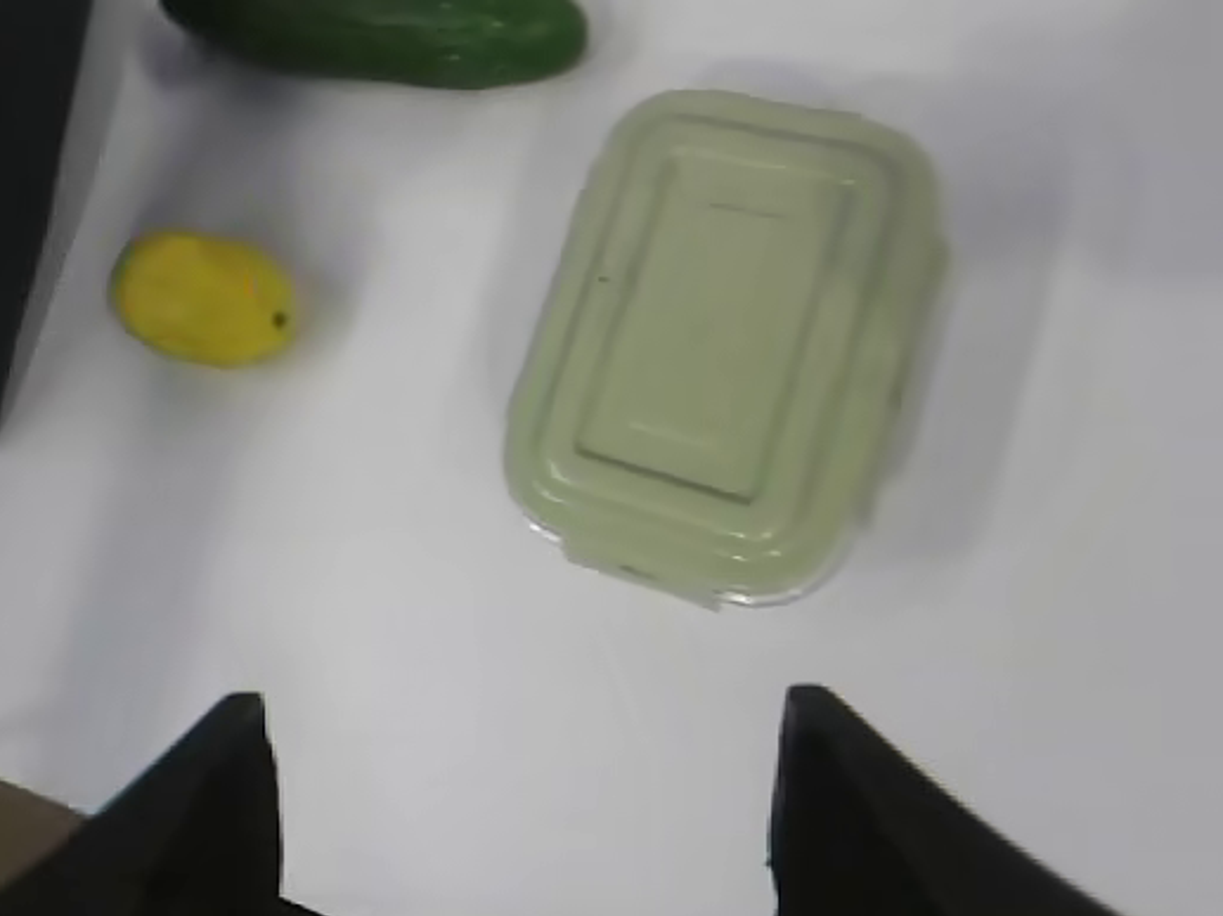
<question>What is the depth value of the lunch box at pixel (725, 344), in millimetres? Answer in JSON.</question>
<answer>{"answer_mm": 336}</answer>
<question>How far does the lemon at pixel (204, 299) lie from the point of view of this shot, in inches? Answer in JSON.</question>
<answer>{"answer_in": 15.6}</answer>
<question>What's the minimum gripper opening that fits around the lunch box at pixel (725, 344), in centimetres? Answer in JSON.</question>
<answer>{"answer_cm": 11.3}</answer>
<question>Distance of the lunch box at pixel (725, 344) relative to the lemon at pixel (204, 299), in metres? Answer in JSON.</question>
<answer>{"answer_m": 0.180}</answer>
